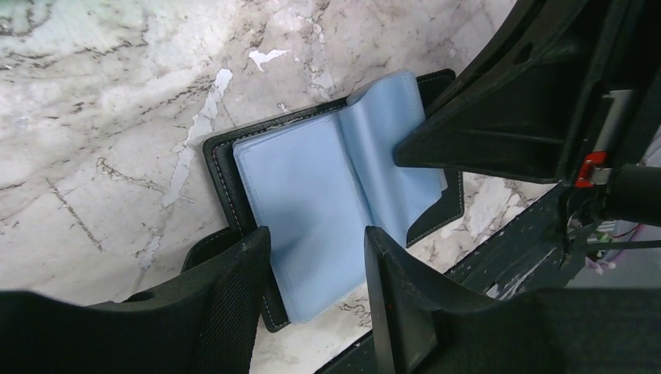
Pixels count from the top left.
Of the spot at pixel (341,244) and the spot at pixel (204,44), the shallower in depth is the spot at pixel (204,44).
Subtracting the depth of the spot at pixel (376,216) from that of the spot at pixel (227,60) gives -4.8 cm.
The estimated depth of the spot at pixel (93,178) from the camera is 12.5 cm.
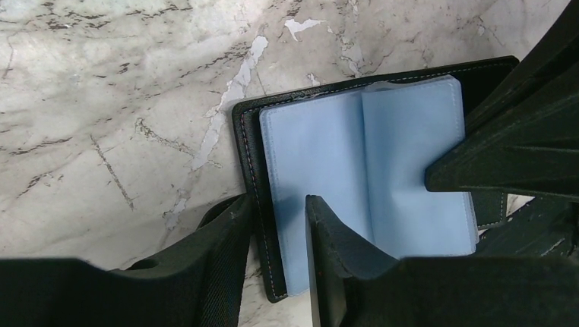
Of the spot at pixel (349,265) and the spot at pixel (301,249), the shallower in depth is the spot at pixel (349,265).
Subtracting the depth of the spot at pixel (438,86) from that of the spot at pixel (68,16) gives -2.5 cm.
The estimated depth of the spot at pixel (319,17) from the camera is 15.0 cm.
